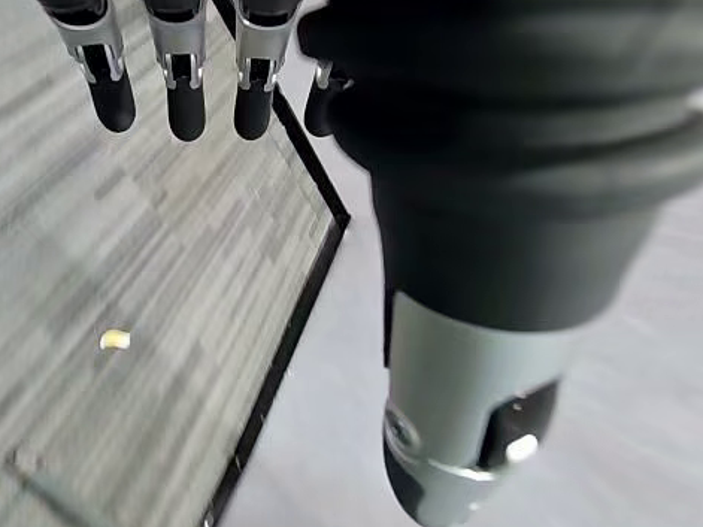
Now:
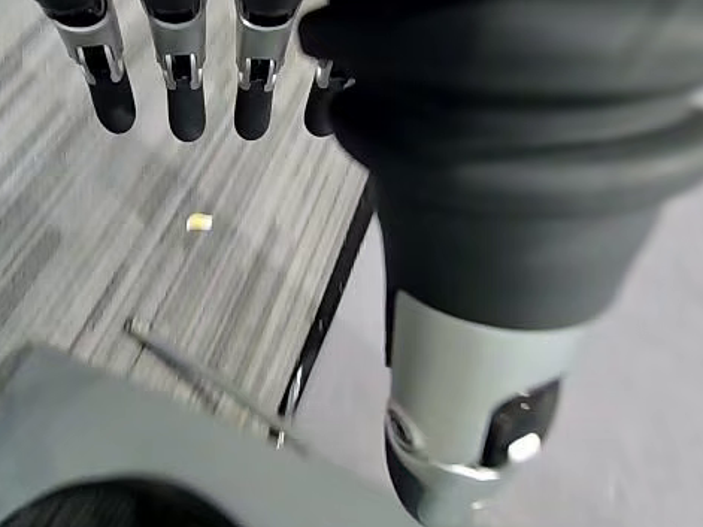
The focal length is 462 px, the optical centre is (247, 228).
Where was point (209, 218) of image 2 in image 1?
[127, 335]
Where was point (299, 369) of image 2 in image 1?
[207, 516]
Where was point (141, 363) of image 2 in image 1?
[18, 506]
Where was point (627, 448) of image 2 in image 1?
out of view
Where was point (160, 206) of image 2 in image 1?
[73, 320]
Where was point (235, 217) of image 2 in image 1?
[156, 335]
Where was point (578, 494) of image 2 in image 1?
out of view
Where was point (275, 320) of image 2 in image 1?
[188, 453]
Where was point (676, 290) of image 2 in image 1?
[585, 451]
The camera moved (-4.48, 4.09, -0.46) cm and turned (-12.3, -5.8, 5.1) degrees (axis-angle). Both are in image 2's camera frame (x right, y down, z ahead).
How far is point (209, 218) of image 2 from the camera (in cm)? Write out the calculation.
Same point in image 1: (127, 335)
Lens distortion: small
Corrected for the turn = (127, 335) rotated by (12.3, 5.8, -5.1) degrees = (184, 241)
Disparity in x = 184 - 209 = -25 px
Pixels from centre = 184 - 247 = -63 px
Depth = (focal length · move right - pixels from centre · move ahead) / disparity = (462 · (-4.48) - (-63) · (-0.46)) / (-25) = (-2069.76 - 28.98) / (-25) = -2098.74 / (-25) = 83.9 cm
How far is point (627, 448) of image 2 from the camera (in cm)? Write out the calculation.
Same point in image 1: out of view, so can't triangulate
Depth ≈ 60.2 cm
